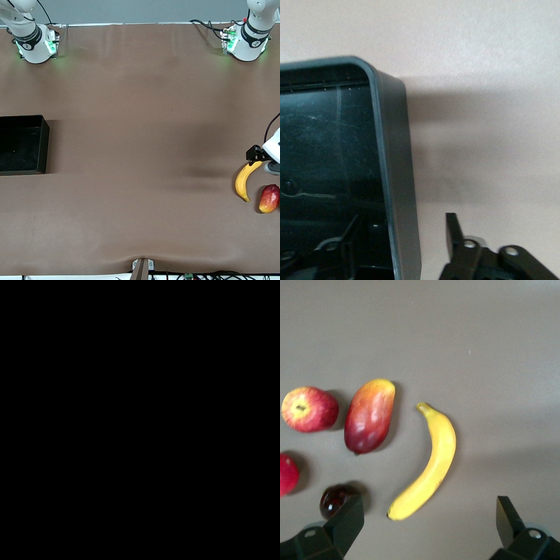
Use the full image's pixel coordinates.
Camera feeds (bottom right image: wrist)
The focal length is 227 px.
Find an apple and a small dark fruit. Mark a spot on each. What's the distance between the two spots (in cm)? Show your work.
Apple: pixel (309, 407), depth: about 31.9 cm
Small dark fruit: pixel (335, 499), depth: about 33.1 cm
Gap in the image plane: about 13.8 cm
Depth gap = 33.1 - 31.9 = 1.2 cm
Total distance = sqrt(gap in the image plane^2 + depth gap^2) = sqrt(13.8^2 + 1.2^2) = 13.9 cm
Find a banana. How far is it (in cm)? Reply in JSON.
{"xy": [430, 461], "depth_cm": 34.4}
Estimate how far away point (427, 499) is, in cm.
35.1
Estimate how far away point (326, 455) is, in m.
0.38
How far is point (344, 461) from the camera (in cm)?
38.1
